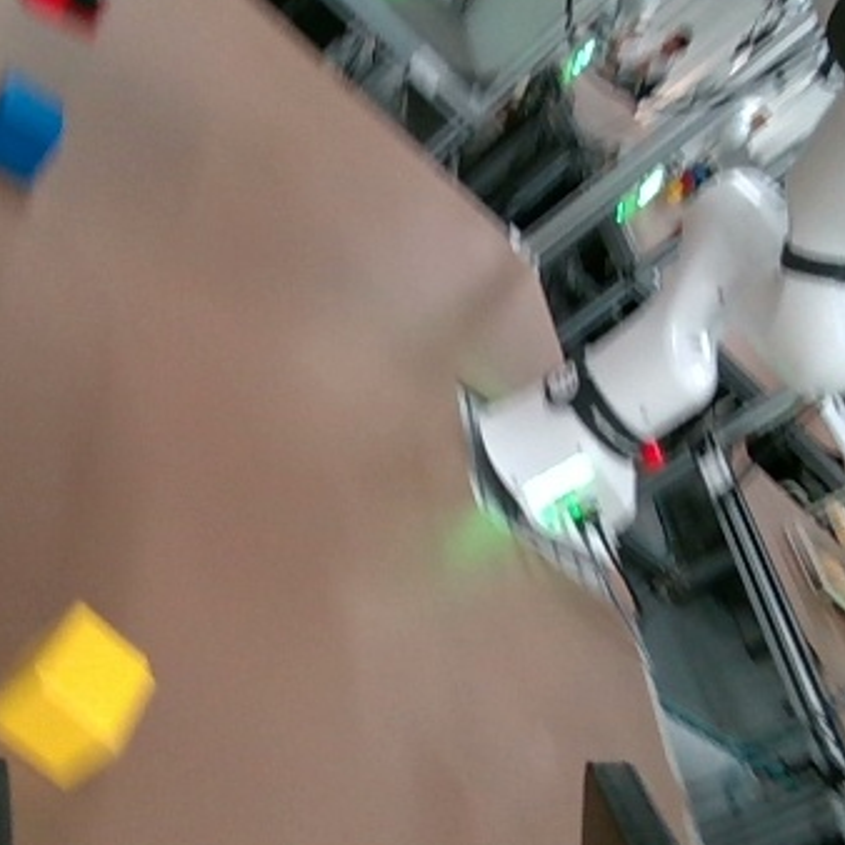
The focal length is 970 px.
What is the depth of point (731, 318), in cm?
104.7
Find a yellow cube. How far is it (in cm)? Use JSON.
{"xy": [68, 713], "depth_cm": 46.1}
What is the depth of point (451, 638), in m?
0.827
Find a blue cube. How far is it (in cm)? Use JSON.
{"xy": [23, 121], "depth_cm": 71.9}
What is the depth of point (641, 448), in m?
1.109
